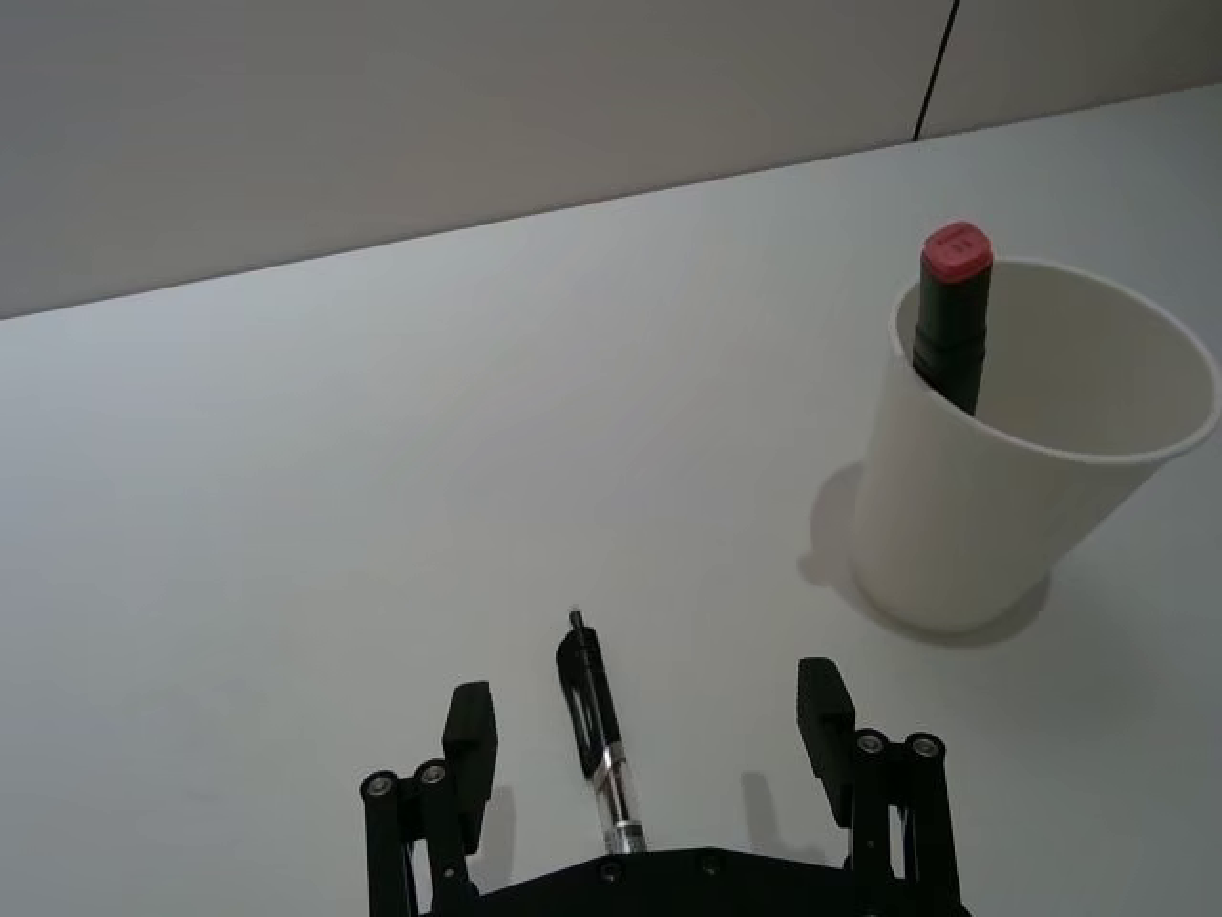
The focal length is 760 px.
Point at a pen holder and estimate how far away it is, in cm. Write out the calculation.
Pixel: (1100, 386)
Endpoints: (853, 539), (1137, 295)
Size in the image = sqrt((1137 - 853)^2 + (539 - 295)^2) = 374 px
Actual size ≈ 11.9 cm
Distance = focal length * actual size / size in the image = 760 * 11.9 / 374 = 24.2 cm
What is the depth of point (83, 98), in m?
0.337
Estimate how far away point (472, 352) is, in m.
0.373
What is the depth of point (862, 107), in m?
0.496
